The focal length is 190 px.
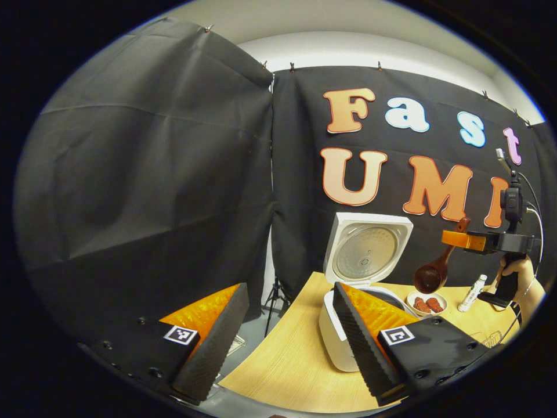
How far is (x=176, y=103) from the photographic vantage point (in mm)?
464

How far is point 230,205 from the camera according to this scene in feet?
2.54

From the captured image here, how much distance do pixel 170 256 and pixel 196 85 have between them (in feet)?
2.35

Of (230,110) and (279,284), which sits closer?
(230,110)

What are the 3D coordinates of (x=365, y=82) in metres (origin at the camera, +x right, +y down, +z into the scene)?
(0.441, -0.762, 0.681)

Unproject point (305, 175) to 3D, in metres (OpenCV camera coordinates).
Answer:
(0.141, -0.204, 0.958)

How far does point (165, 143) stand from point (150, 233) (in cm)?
31.9

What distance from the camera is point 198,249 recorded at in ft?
2.12

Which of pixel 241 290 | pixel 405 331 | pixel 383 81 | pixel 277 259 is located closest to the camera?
pixel 405 331

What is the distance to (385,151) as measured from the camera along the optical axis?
2.328 ft

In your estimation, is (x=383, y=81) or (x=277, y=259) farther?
(x=277, y=259)

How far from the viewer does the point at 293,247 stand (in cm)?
106.9

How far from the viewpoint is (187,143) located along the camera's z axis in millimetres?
543

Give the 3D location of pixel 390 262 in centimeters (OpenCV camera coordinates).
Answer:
(31.4, 17.3, 43.4)

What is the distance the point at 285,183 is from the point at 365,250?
2.148ft

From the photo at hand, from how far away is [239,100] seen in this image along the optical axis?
722 mm

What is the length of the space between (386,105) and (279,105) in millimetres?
595

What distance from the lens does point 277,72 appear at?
900 mm

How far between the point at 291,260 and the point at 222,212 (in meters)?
0.58

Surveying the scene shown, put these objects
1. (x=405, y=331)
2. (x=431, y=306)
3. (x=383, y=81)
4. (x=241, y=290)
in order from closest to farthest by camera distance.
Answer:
(x=405, y=331)
(x=241, y=290)
(x=431, y=306)
(x=383, y=81)

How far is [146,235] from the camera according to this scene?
0.46 meters

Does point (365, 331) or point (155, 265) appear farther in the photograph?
point (155, 265)

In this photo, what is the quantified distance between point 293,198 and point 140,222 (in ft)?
2.47
